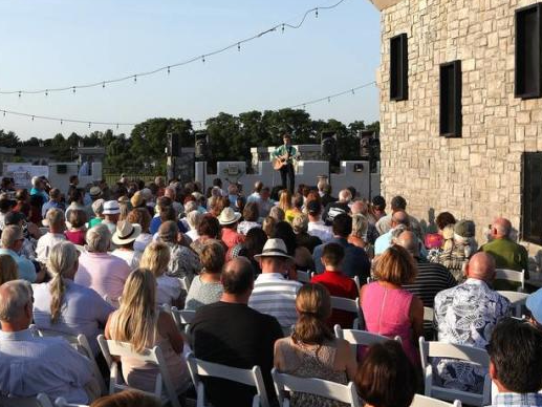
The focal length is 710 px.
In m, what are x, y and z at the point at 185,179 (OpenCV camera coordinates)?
(-3.06, -0.84, 24.90)

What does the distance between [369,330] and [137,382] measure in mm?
1552

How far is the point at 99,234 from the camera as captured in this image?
5.28 m

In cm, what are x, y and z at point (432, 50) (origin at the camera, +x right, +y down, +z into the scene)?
(263, -251, 1184)

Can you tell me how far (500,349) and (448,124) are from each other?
919cm

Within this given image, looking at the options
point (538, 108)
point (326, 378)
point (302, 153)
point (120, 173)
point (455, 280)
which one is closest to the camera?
point (326, 378)

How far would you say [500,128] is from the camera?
1016 cm

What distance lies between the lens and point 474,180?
35.6 ft

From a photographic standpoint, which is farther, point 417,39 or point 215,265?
point 417,39

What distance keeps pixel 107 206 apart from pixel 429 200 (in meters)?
5.95

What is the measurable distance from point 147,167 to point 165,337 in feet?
109

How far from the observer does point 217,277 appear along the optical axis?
4.96 metres

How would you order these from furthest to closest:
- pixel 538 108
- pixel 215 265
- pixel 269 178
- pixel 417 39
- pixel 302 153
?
pixel 302 153 > pixel 269 178 > pixel 417 39 > pixel 538 108 > pixel 215 265

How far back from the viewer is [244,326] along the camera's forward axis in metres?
3.95

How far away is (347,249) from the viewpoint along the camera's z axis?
21.0 ft

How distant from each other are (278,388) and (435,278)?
7.84 feet

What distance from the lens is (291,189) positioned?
18290mm

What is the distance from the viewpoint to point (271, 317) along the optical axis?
13.2 feet

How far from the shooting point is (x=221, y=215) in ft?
25.7

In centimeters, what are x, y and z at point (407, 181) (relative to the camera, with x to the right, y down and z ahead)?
(241, -39, 1295)

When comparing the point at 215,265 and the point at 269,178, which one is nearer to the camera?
the point at 215,265

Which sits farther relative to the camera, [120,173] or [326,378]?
[120,173]

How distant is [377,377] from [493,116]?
834 cm
